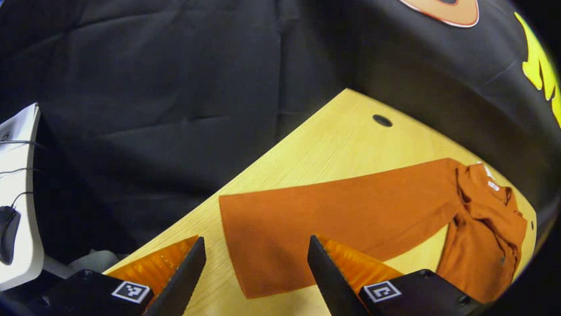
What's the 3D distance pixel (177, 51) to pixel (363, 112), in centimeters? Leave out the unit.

48

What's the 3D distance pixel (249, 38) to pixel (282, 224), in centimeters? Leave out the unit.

51

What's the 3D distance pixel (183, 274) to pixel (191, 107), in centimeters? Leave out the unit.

51

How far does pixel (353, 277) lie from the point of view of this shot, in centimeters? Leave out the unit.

9

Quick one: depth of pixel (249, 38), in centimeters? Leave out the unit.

47

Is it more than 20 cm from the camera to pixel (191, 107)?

yep

